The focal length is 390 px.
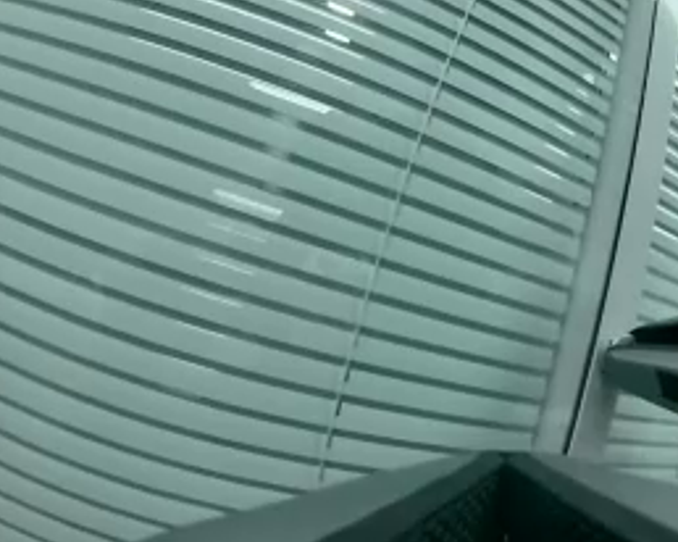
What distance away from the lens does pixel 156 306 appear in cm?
24.9

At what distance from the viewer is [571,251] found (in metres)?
0.260

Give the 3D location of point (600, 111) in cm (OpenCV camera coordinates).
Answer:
(20.5, -13.7, 26.3)

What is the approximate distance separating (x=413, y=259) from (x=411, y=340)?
0.053m

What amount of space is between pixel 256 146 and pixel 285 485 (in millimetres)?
208

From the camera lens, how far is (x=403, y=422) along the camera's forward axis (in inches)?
9.91

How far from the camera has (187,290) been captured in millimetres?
250

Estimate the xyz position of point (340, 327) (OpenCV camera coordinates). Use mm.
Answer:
(0, 35, 253)

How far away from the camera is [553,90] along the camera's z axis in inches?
10.36

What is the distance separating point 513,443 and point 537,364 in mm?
61

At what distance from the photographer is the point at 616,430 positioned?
256 mm

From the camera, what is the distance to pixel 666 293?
0.865ft

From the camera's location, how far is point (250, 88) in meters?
0.255

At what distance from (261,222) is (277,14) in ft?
0.463

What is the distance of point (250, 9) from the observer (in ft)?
0.841

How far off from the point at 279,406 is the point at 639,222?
0.281m

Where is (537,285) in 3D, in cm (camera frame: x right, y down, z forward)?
(13.9, 1.1, 25.9)
